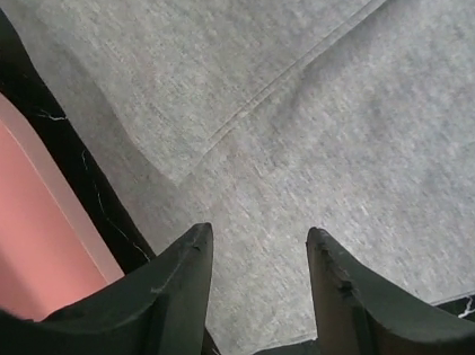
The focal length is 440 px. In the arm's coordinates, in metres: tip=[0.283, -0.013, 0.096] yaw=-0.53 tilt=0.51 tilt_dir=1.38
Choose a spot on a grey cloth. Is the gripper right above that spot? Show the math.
Grey cloth: pixel (376, 96)
Going straight down, the gripper lands at: (292, 154)
Error right in the picture ≈ 0.039 m
Error up in the picture ≈ 0.032 m
Picture right, in the arm's axes = (cos(yaw), sin(yaw)) = (cos(-0.53), sin(-0.53)) = (0.863, -0.506)
Picture up, in the arm's axes = (-sin(yaw), cos(yaw)) = (0.506, 0.863)
Move = error right * picture right + error up * picture up = 0.039 * (0.863, -0.506) + 0.032 * (0.506, 0.863) = (0.050, 0.008) m
New position = tip + move = (0.283, -0.013) + (0.050, 0.008) = (0.333, -0.005) m
Distance to move = sqrt(0.050^2 + 0.008^2) = 0.051 m
Lined up (within 0.02 m)? 0.051 >= 0.02, so no
